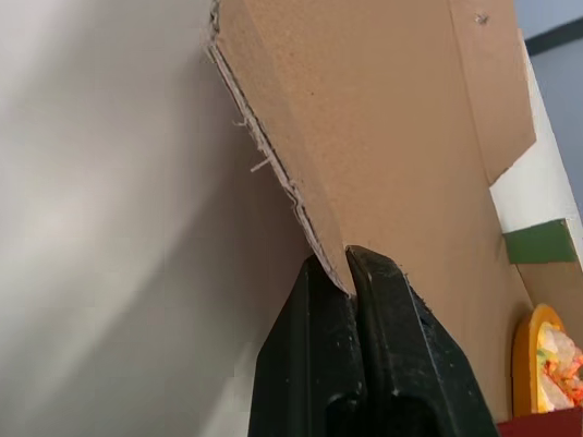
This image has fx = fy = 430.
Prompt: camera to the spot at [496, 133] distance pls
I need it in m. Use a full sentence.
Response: In camera coordinates, the spot at [496, 133] has a depth of 0.285m.

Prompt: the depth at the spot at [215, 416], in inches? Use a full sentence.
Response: In this image, the depth of the spot at [215, 416] is roughly 4.2in.

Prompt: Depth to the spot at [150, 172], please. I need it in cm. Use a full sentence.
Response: The spot at [150, 172] lies at roughly 10.6cm from the camera.

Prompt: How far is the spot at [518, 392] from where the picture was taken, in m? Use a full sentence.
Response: From the viewpoint of this photo, the spot at [518, 392] is 0.247m away.

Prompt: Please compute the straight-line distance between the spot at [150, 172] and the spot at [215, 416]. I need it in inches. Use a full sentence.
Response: Taking depth into account, the spot at [150, 172] and the spot at [215, 416] are 2.4in apart.

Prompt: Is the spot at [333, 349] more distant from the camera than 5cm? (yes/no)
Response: yes

